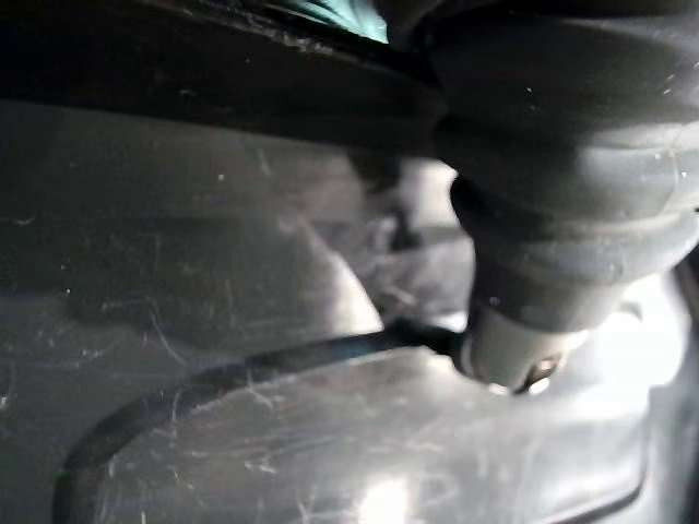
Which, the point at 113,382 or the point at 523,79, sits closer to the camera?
the point at 523,79

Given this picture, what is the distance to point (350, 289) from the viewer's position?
11.6 centimetres

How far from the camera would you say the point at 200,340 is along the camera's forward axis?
0.103 metres

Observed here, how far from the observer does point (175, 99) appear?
0.296 ft

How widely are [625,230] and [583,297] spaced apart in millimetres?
16

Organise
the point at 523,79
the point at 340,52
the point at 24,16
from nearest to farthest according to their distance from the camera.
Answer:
the point at 523,79
the point at 340,52
the point at 24,16

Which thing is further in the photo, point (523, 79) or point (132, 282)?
point (132, 282)

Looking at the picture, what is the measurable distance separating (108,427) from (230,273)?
57mm

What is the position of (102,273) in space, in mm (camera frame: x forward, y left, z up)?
(94, 73, 0)

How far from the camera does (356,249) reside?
4.51 inches

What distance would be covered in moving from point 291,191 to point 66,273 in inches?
2.63

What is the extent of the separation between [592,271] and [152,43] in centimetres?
10.6

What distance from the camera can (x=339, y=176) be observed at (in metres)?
0.111

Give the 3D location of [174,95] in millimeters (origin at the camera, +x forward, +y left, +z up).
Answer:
(89, 50, 48)

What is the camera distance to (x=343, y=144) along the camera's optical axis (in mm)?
110

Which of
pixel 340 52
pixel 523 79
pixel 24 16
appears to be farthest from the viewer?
pixel 24 16

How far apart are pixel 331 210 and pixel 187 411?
0.079 m

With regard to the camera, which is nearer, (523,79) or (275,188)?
(523,79)

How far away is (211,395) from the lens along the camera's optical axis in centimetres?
10.6

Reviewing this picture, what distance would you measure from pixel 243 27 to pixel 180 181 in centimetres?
4.7

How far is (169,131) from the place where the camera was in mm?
96

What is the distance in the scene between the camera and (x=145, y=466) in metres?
0.100

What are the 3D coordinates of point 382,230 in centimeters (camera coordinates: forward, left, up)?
(11.6, -0.8, 1.5)
